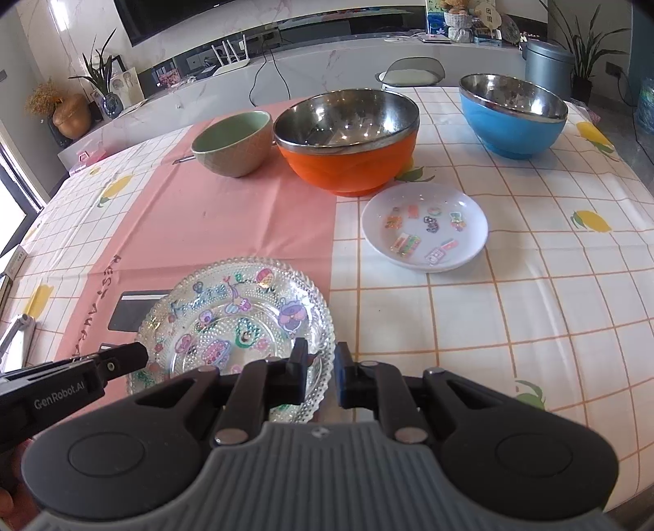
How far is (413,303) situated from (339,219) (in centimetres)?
9.8

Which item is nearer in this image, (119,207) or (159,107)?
(119,207)

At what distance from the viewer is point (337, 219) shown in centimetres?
25.2

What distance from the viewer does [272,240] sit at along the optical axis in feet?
0.82

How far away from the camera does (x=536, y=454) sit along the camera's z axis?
0.04 metres

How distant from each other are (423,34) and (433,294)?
5.219 ft

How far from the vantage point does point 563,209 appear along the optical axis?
211 millimetres

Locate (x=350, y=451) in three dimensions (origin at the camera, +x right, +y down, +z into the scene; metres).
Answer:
(0.005, 0.033, 0.051)

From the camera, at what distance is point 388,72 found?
0.96 metres

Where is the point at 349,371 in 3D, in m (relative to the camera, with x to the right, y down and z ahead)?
(0.009, 0.031, 0.095)

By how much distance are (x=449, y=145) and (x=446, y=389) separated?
299mm

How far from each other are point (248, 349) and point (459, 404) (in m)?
0.13

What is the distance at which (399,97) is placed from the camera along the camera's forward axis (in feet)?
0.78

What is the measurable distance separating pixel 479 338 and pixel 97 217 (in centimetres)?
50.0

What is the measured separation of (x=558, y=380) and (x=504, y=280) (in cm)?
8.0

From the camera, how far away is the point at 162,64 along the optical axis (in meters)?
1.34

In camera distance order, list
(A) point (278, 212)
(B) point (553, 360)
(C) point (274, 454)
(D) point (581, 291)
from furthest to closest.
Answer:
(A) point (278, 212) > (D) point (581, 291) > (B) point (553, 360) > (C) point (274, 454)

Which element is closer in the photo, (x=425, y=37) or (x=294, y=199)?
(x=294, y=199)

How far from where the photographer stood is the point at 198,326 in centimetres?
18.9

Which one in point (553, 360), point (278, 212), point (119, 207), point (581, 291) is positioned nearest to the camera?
point (553, 360)

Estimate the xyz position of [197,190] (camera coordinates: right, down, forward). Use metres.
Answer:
(-0.147, -0.100, 0.331)

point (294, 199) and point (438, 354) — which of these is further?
point (294, 199)

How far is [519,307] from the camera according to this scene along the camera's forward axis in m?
0.17
